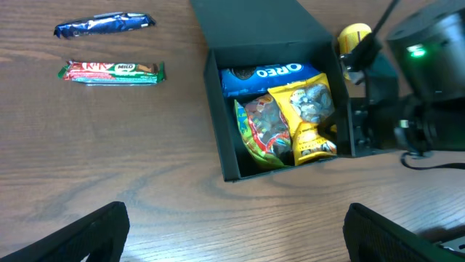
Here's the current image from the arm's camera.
From the camera's view, which way should the yellow snack packet located at (302, 97) not be slid if it is meant to get closer to the dark-blue glossy plastic snack packet located at (110, 22) sideways: left or right?

Right

If the green packet located at (92, 73) slid steadily leftward across the picture while the yellow snack packet located at (302, 97) stayed put, would their side-to-side gap shrink at first?

No

In the camera image, the blue Oreo packet located at (244, 80) is absent from which side of the green packet located at (92, 73): right or left?

Left

If a vertical line swept across the image from right to left, which would it hit last: the dark-blue glossy plastic snack packet located at (110, 22) or the blue Oreo packet located at (244, 80)?

The dark-blue glossy plastic snack packet

